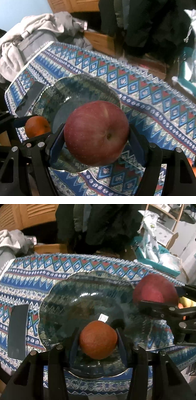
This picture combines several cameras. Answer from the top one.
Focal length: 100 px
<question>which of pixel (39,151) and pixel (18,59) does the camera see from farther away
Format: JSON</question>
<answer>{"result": "pixel (18,59)"}</answer>
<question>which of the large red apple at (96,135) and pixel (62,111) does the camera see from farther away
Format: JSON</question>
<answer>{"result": "pixel (62,111)"}</answer>
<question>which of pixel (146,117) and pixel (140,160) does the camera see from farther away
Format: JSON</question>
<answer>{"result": "pixel (146,117)"}</answer>
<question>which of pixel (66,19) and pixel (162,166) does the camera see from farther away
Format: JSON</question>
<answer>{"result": "pixel (66,19)"}</answer>
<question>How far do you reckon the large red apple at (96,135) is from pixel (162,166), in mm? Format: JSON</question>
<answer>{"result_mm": 219}</answer>
